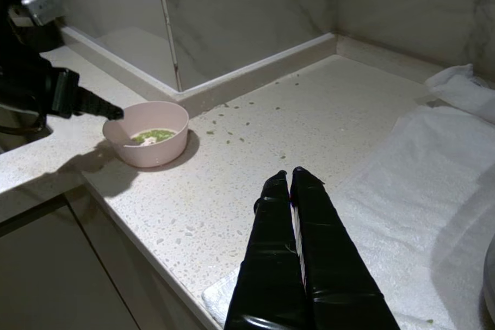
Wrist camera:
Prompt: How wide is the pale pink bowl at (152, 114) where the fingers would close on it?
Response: 11.8 centimeters

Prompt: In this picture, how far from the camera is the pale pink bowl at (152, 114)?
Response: 55.7 centimeters

